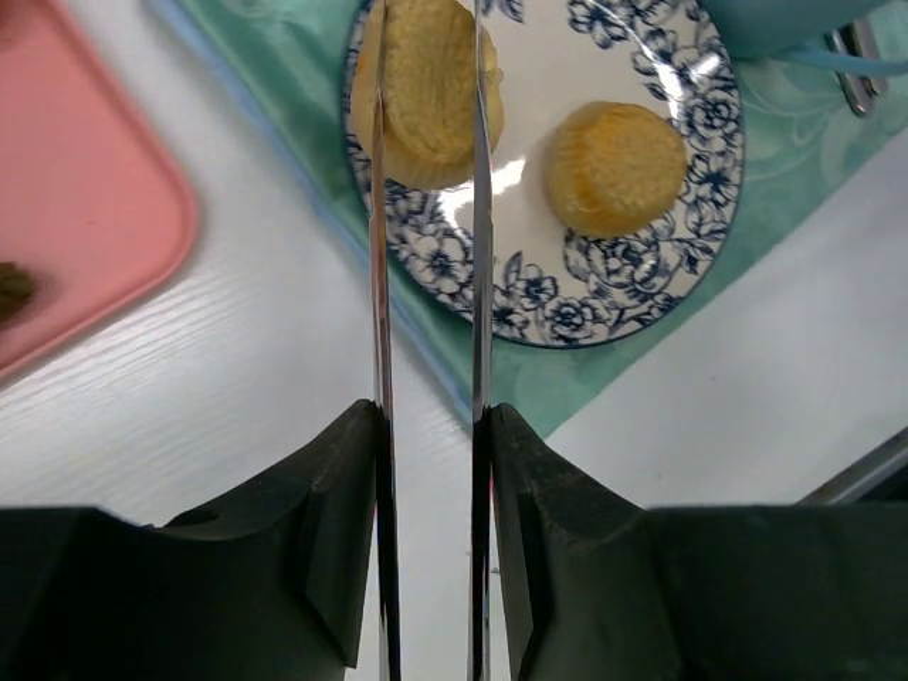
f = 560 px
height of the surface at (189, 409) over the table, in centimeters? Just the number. 0.0
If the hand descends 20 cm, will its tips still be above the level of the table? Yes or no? No
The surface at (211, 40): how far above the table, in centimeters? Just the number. 1.8
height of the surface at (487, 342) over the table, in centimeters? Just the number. 1.8
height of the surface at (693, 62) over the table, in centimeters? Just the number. 1.7
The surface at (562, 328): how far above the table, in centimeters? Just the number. 1.8
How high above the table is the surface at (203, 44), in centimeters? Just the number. 1.6
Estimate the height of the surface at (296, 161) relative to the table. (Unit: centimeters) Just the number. 1.6
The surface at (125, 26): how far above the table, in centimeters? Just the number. 0.0
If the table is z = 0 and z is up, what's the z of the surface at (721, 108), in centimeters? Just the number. 2.1
